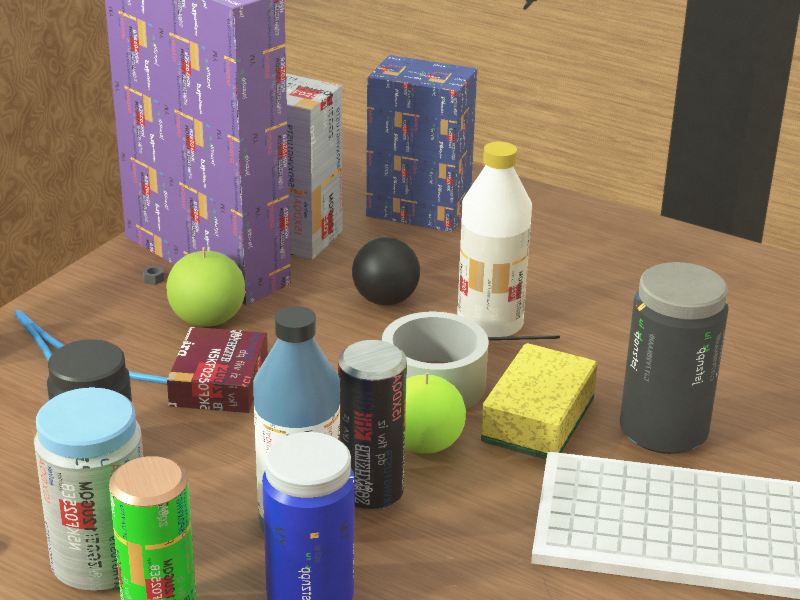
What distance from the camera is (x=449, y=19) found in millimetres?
4647

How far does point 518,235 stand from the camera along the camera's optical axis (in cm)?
137.0

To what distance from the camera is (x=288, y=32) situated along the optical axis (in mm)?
4528

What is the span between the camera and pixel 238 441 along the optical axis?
127.4 cm

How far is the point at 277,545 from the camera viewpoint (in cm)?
105.4

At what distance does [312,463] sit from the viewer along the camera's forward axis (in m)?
1.04

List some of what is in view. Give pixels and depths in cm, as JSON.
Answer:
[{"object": "can", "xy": [374, 420], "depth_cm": 114.8}, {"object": "jar", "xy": [673, 357], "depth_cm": 121.4}]

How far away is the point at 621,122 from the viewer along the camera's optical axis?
401.6 cm

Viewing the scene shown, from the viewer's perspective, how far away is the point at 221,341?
1.35 meters

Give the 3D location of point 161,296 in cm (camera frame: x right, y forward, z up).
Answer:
(-23.5, 147.4, 0.3)

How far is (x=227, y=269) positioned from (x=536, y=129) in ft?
8.71

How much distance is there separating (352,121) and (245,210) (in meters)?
2.61

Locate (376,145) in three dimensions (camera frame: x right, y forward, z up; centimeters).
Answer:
(-2.5, 157.5, 16.3)

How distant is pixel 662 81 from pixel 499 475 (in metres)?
3.19

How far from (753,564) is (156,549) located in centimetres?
44.7

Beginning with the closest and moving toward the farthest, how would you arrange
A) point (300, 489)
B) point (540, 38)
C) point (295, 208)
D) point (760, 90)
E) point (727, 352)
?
point (300, 489), point (727, 352), point (295, 208), point (760, 90), point (540, 38)

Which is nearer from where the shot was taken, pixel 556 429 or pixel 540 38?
pixel 556 429

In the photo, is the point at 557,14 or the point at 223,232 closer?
the point at 223,232
